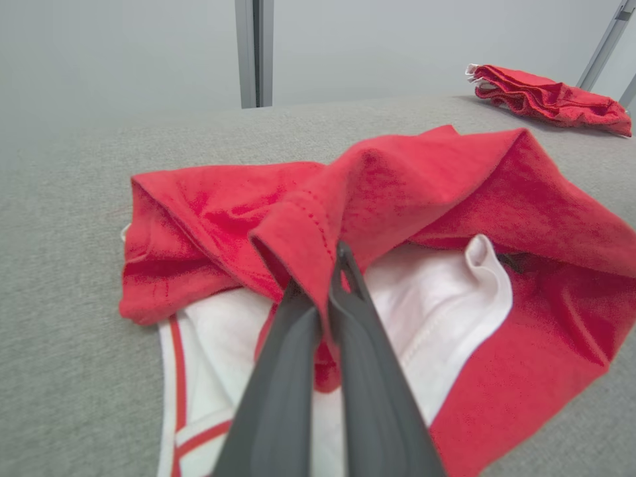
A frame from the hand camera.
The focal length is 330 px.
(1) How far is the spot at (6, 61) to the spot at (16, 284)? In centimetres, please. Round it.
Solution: Best guess: 52 cm.
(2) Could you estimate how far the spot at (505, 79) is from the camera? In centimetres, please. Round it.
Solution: Close to 40 cm.
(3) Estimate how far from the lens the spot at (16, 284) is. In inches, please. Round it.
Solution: About 6 in.
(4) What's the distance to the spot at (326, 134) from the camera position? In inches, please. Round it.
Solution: Somewhere near 12 in.
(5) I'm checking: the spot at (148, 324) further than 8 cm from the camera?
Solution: Yes.
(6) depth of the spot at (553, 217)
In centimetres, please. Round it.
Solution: The depth is 14 cm.
